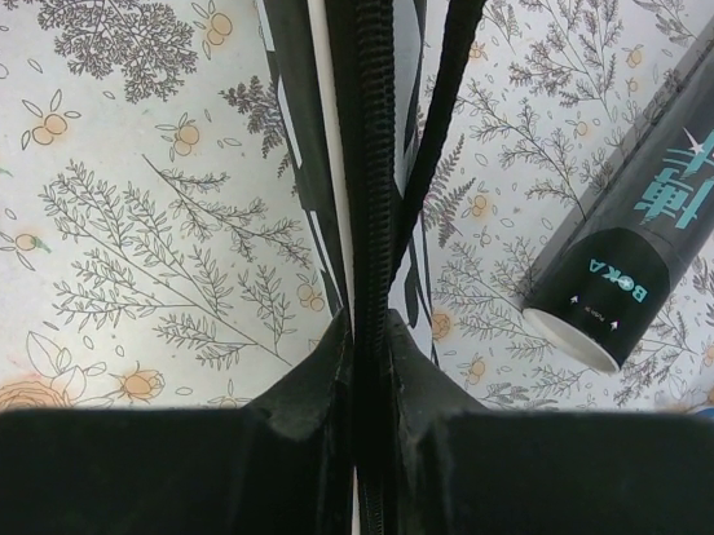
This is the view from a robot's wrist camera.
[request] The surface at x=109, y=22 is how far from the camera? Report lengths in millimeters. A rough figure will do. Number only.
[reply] 245
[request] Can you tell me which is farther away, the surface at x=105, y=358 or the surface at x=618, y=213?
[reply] surface at x=618, y=213
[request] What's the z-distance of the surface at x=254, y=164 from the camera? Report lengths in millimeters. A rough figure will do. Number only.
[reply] 275
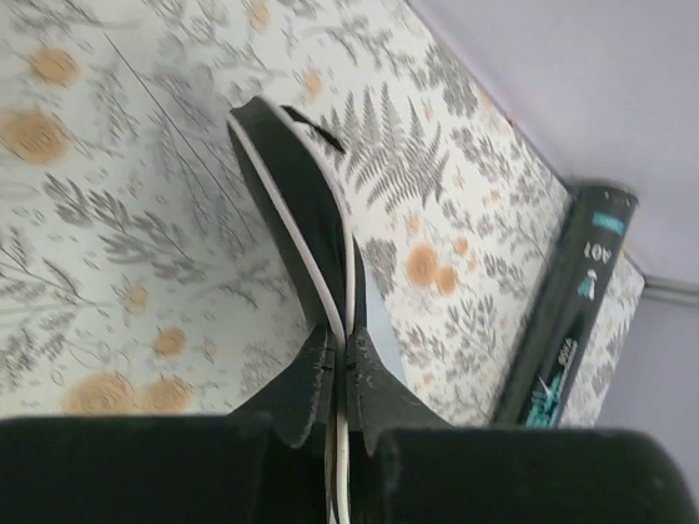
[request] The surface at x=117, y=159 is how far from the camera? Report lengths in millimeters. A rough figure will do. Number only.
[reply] 285
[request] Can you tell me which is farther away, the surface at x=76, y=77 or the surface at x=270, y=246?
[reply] surface at x=270, y=246
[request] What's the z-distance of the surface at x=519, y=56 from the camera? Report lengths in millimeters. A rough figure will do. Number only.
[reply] 431
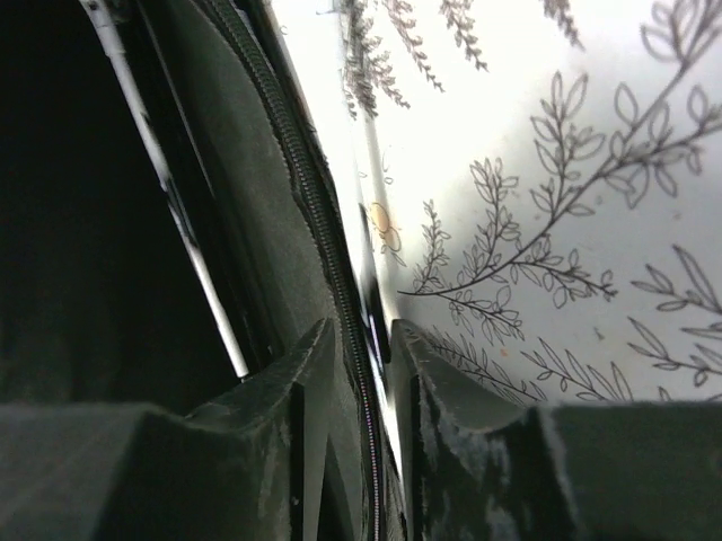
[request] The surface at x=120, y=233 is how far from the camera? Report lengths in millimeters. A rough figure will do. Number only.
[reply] 229
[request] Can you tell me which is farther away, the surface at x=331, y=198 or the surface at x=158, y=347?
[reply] surface at x=158, y=347
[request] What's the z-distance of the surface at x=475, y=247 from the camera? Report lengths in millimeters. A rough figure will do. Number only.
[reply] 98
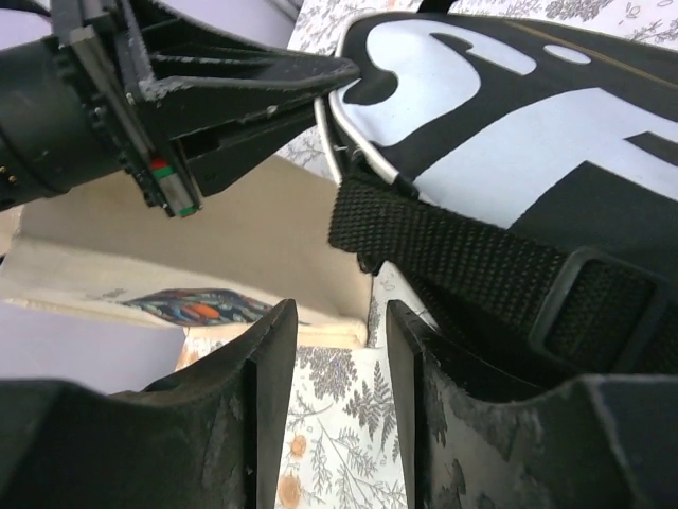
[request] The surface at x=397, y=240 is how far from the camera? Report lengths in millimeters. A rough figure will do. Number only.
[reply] 109
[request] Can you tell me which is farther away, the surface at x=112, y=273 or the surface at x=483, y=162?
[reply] surface at x=112, y=273
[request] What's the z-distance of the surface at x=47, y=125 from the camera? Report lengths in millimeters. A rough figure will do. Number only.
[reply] 154
